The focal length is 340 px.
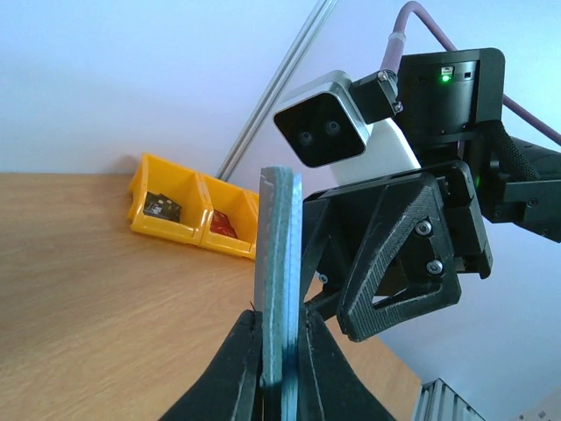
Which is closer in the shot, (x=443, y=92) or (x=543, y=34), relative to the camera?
(x=443, y=92)

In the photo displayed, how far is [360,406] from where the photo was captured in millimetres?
52

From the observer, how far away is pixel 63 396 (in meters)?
0.332

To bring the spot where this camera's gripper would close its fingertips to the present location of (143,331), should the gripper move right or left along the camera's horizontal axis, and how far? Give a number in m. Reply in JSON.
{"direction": "left", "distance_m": 0.173}

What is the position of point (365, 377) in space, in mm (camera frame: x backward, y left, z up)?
(-615, -159, -306)

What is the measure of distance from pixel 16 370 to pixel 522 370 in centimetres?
82.8

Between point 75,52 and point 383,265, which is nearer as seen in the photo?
point 383,265

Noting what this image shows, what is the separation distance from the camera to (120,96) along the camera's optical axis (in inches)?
23.27

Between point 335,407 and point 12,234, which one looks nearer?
point 335,407

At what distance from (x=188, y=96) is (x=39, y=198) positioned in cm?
33.6

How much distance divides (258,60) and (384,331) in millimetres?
690

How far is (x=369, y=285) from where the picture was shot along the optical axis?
0.138 metres

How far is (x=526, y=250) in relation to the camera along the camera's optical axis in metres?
0.649

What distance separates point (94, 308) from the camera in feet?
1.396

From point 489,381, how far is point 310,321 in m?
0.820

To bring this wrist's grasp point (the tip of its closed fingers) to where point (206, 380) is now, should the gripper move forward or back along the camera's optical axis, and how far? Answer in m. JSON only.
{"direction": "back", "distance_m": 0.036}

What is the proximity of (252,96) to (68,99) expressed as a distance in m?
0.432

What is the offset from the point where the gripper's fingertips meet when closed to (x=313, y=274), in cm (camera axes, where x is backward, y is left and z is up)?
(-7.3, -1.7, 0.1)

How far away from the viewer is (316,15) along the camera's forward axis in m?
0.802

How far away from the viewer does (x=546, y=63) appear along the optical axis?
0.613 m

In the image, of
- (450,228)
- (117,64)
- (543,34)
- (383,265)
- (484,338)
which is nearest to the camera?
(383,265)

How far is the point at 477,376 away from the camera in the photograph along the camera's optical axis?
2.330 ft

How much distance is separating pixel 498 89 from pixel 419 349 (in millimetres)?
684

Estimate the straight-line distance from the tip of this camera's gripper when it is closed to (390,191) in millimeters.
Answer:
102

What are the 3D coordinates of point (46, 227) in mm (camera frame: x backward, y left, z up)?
(-486, 330, -28)

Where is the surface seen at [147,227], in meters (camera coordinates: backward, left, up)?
(-0.565, 0.215, -0.032)

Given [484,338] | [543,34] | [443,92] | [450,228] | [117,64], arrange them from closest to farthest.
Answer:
[450,228] < [443,92] < [117,64] < [543,34] < [484,338]
